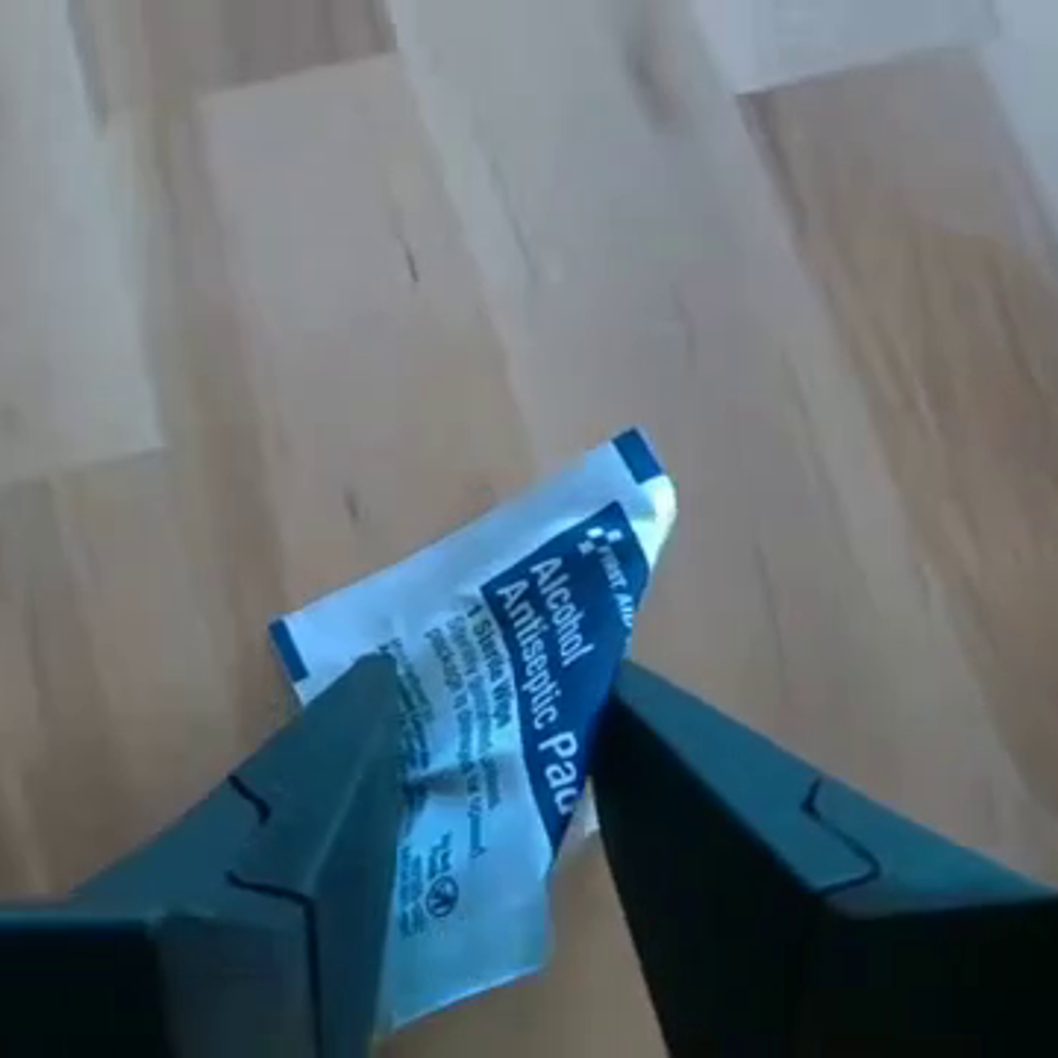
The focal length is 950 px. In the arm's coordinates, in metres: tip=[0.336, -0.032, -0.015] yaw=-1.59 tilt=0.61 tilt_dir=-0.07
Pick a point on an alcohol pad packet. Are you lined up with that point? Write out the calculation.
Alcohol pad packet: at (483, 683)
Spot straight below the gripper: (508, 693)
Offset right in the picture ≈ -0.004 m
Offset up in the picture ≈ 0.000 m
Picture right, in the arm's axes = (cos(yaw), sin(yaw)) = (cos(-1.59), sin(-1.59)) = (-0.019, -1.000)
Picture up, in the arm's axes = (-sin(yaw), cos(yaw)) = (1.000, -0.019)
Move = offset right × picture right + offset up × picture up = -0.004 × (-0.019, -1.000) + 0.000 × (1.000, -0.019) = (0.000, 0.004) m
Target = tip + move = (0.336, -0.032) + (0.000, 0.004) = (0.336, -0.028) m
Length of the move = √(0.000² + 0.004²) = 0.004 m
Lined up (within 0.02 m)? 0.004 < 0.02, so yes
